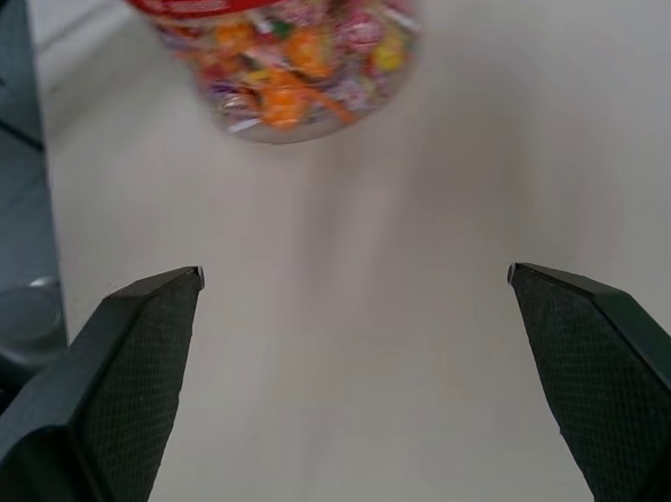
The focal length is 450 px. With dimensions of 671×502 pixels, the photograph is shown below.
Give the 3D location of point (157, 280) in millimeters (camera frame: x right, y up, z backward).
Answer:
(-34, -6, -87)

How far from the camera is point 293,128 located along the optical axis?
8.66 inches

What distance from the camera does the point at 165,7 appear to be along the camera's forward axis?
17.4 centimetres

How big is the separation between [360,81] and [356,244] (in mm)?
80

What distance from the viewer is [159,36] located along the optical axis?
0.199m

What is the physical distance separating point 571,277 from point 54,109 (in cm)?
33.3

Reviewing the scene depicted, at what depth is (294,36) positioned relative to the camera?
185 mm

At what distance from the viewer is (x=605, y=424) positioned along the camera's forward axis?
6.9cm

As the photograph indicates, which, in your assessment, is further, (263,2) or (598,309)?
(263,2)

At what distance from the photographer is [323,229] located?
0.207 metres

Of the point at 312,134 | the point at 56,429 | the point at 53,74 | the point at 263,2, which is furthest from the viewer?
the point at 53,74

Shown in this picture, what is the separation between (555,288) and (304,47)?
0.152m

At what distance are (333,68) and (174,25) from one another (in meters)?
0.069

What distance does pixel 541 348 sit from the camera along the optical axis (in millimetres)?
89

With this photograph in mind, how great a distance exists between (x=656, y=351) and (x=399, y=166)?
163 mm

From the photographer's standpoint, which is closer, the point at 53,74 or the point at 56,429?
the point at 56,429

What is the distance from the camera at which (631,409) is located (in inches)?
2.51

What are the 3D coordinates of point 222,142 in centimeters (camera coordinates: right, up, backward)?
(-6.4, 6.2, -25.2)

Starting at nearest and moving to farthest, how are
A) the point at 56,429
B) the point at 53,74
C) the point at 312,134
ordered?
the point at 56,429
the point at 312,134
the point at 53,74

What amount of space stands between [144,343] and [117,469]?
0.018 meters

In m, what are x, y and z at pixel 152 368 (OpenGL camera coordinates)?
(-0.030, -0.019, -0.073)

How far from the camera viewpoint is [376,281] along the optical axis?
18.4 centimetres

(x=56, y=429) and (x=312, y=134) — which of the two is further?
(x=312, y=134)
